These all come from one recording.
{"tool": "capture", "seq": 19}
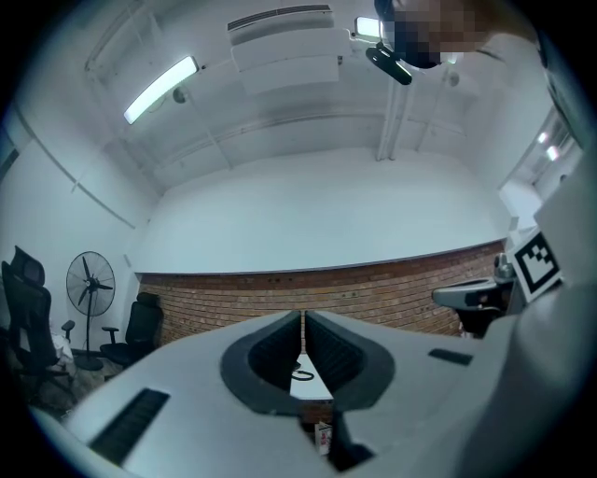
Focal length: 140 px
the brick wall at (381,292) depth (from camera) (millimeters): 1020
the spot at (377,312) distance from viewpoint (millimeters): 959
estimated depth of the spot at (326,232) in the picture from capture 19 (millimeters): 1200
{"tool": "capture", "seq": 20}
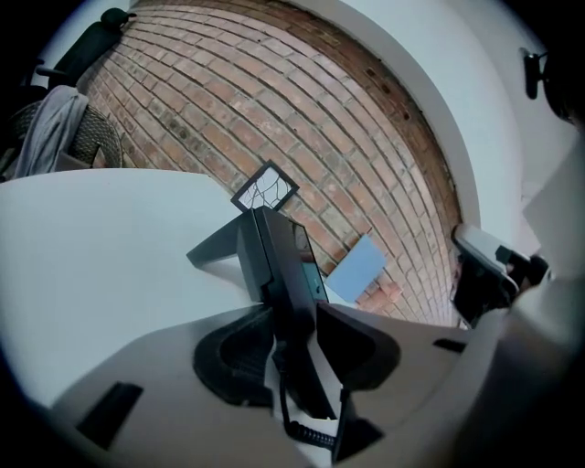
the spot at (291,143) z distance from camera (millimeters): 336
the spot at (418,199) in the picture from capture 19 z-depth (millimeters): 1211
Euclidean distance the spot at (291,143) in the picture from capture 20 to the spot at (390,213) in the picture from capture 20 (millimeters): 393
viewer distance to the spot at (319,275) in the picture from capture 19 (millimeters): 1177
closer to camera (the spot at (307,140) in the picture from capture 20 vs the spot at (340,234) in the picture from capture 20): spot at (307,140) in the picture from capture 20
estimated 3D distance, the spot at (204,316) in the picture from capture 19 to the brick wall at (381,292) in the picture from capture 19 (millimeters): 1670
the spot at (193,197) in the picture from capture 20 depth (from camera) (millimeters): 216
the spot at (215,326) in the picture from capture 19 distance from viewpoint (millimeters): 1089
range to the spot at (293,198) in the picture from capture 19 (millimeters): 1433
